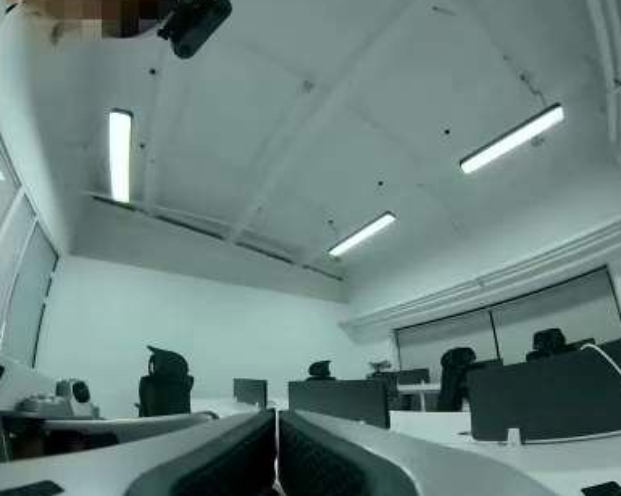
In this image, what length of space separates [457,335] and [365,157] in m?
3.048

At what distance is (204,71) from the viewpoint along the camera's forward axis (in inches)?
78.17

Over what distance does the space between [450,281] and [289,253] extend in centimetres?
281.6

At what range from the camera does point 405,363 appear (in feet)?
13.433

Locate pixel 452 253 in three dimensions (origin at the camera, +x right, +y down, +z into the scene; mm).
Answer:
(2288, 42, 3754)

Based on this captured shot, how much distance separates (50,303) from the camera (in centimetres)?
193.2

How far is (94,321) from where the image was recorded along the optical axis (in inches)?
87.35

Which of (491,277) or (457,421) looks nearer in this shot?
(457,421)

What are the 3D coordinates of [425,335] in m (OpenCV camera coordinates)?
(2.045, 1.476, 3.974)

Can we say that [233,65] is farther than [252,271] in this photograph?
No

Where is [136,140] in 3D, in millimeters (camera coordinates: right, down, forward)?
(-2086, -1414, 2494)

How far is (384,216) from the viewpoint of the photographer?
3.069m

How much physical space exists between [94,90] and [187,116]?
1.112 metres

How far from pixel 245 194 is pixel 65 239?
255.7 cm

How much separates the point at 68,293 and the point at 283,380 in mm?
3308

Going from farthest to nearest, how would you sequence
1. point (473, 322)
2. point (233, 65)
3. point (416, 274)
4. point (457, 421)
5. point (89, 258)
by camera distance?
point (416, 274), point (473, 322), point (89, 258), point (233, 65), point (457, 421)

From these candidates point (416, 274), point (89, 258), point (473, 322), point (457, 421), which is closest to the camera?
point (457, 421)

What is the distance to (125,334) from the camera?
239.3cm

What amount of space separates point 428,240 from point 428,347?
5.985 feet

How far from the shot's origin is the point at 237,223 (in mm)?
3706

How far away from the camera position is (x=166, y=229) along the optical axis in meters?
3.451

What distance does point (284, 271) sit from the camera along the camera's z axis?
445.7cm
